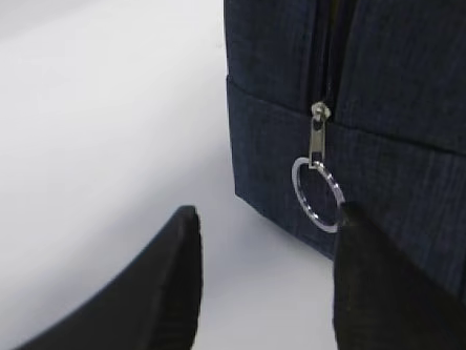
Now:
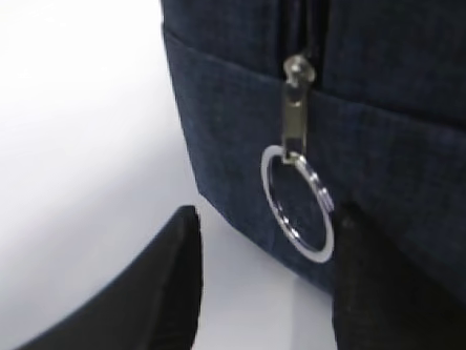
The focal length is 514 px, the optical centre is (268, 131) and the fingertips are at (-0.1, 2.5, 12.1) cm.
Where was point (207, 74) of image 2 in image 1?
[258, 111]
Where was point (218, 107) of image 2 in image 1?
[264, 133]
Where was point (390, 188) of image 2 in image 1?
[377, 183]
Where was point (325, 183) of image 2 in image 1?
[337, 180]
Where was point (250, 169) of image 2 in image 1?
[283, 174]
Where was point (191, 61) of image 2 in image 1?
[247, 103]
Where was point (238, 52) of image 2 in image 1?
[281, 98]
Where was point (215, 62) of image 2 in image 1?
[264, 104]
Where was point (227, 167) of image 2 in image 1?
[265, 173]
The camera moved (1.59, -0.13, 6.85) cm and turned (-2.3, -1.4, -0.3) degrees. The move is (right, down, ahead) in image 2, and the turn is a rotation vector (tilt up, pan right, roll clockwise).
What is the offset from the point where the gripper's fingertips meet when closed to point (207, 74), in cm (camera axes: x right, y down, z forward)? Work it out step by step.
In image 1: (258, 111)
Lens distortion: small
Without the rotation = (258, 111) rotated by (2.3, 1.4, 0.3) degrees = (271, 90)
Parallax in x = 271 − 207 = 64 px
Pixels from centre = 271 − 268 = 3 px
Depth = (focal length × move right − pixels from centre × move ahead) ÷ parallax = (514 × 1.59 − 3 × 6.85) ÷ 64 = (817.26 − 20.55) ÷ 64 = 796.71 ÷ 64 = 12.4 cm
Right of the camera = (x − centre x) × depth ÷ focal length = (207 − 268) × 12.4 ÷ 514 = -1.5 cm
Down from the camera = (y − centre y) × depth ÷ focal length = (74 − 131) × 12.4 ÷ 514 = -1.4 cm
From the fingertips = (right, down, depth) − fingertips = (-1.5, -1.4, 12.4) − (-0.1, 2.5, 12.1) = (-1.4, -3.9, 0.3) cm
Between the fingers? no
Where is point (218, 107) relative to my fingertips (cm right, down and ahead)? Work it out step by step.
In image 1: (264, 133)
Lens distortion: small
Without the rotation = (264, 133) rotated by (2.3, 1.4, 0.3) degrees = (277, 112)
Parallax in x = 277 − 218 = 59 px
Pixels from centre = 277 − 268 = 9 px
Depth = (focal length × move right − pixels from centre × move ahead) ÷ parallax = (514 × 1.59 − 9 × 6.85) ÷ 59 = (817.26 − 61.65) ÷ 59 = 755.61 ÷ 59 = 12.8 cm
Right of the camera = (x − centre x) × depth ÷ focal length = (218 − 268) × 12.8 ÷ 514 = -1.2 cm
Down from the camera = (y − centre y) × depth ÷ focal length = (107 − 131) × 12.8 ÷ 514 = -0.6 cm
From the fingertips = (right, down, depth) − fingertips = (-1.2, -0.6, 12.8) − (-0.1, 2.5, 12.1) = (-1.1, -3.1, 0.7) cm
Between the fingers? no
